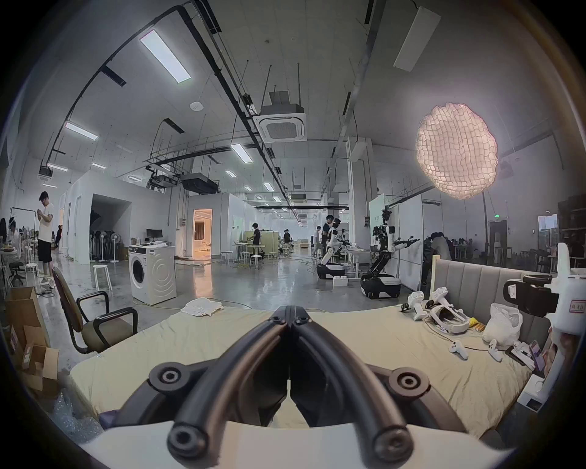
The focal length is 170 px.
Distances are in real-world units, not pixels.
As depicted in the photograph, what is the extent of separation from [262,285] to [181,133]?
6533mm

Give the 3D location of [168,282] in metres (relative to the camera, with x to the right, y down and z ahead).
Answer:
(-1.910, 0.728, 2.130)

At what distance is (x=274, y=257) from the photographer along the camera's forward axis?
722.9 cm

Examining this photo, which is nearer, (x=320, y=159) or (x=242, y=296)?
(x=242, y=296)

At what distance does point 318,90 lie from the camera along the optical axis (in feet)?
12.354

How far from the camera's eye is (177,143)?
5720mm

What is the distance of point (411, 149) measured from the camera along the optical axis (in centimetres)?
600.1

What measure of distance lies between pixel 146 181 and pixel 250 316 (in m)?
8.046

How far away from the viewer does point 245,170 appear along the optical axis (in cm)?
776.2

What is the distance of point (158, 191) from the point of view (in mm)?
6151

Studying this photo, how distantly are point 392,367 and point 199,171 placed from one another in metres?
8.553

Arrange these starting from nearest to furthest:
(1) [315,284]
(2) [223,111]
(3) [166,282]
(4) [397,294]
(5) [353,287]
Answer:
(3) [166,282], (4) [397,294], (5) [353,287], (1) [315,284], (2) [223,111]

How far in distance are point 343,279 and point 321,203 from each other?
17.565 feet

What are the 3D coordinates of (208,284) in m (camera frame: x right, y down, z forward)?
(-1.913, 1.110, 3.532)

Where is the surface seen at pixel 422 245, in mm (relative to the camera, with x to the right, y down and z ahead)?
(2207, 184, 2419)

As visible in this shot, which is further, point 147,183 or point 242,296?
point 147,183

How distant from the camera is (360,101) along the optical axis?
396.4cm

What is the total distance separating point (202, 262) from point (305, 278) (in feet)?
13.951

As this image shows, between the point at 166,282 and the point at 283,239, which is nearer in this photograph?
the point at 166,282

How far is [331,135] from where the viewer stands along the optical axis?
5.961m

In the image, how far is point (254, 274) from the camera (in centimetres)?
489.8

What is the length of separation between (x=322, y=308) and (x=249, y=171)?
7271 mm

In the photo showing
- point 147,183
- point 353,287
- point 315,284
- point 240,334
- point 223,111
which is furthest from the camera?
point 147,183
